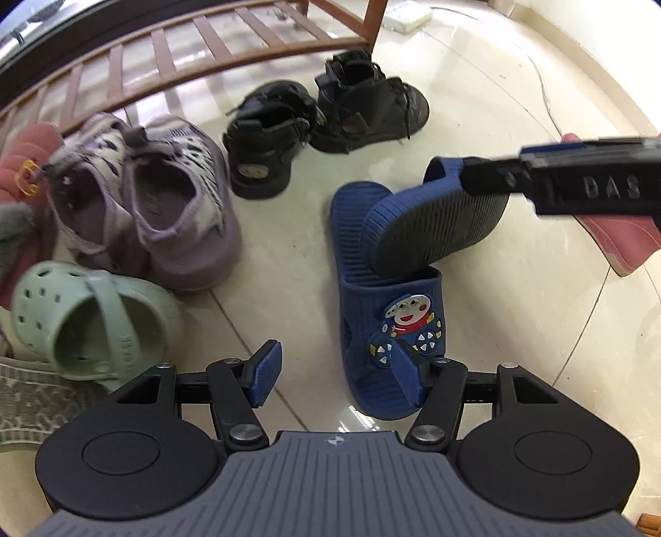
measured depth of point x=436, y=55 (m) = 0.460
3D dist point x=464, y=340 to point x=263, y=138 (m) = 0.238
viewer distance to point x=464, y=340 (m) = 0.256
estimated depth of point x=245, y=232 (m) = 0.260
